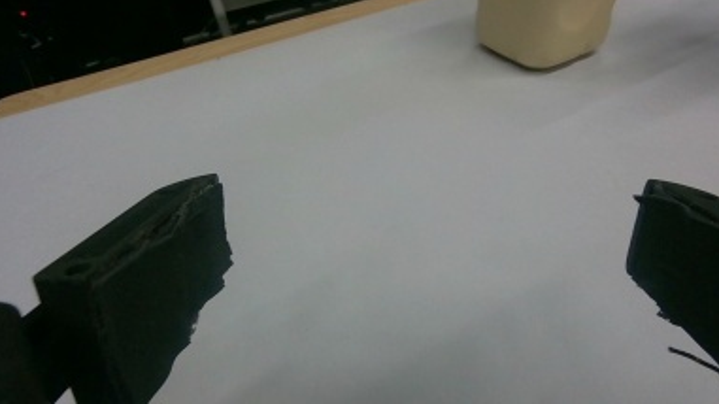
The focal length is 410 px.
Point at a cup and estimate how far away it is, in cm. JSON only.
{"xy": [548, 2], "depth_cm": 27.1}
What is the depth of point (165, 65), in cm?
41.2
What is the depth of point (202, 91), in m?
0.323
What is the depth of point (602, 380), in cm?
14.6
